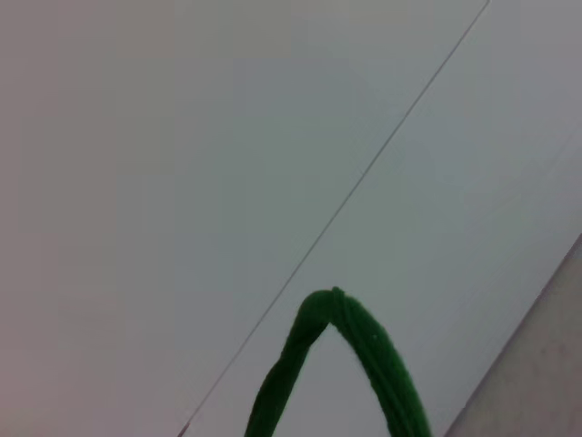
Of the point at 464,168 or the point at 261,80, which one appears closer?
the point at 261,80

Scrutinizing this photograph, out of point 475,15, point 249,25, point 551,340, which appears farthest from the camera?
point 551,340

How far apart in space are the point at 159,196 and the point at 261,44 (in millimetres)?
114

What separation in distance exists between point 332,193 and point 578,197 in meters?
0.56

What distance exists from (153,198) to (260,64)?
0.356 ft

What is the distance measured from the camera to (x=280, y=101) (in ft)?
1.24

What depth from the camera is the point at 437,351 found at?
2.443 ft

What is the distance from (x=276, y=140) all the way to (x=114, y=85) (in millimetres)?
128

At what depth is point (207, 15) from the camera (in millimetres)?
315

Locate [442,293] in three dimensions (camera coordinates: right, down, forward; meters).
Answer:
(0.192, 0.089, 0.680)

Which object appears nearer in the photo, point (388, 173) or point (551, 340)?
point (388, 173)

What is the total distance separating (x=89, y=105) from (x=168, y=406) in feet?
0.84

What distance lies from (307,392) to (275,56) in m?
0.37

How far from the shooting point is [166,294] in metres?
0.39

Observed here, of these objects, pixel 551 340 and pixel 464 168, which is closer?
pixel 464 168

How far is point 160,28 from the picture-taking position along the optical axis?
30.1 centimetres

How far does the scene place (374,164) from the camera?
47.7cm

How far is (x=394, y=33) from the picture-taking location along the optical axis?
1.389ft

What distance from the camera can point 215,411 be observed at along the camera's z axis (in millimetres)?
484

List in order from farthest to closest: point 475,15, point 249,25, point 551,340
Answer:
point 551,340, point 475,15, point 249,25

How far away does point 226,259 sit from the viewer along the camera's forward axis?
0.41 meters

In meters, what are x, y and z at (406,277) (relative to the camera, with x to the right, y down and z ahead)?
(0.131, 0.061, 0.599)

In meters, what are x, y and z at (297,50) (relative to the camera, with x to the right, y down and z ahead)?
(0.008, -0.113, 0.368)
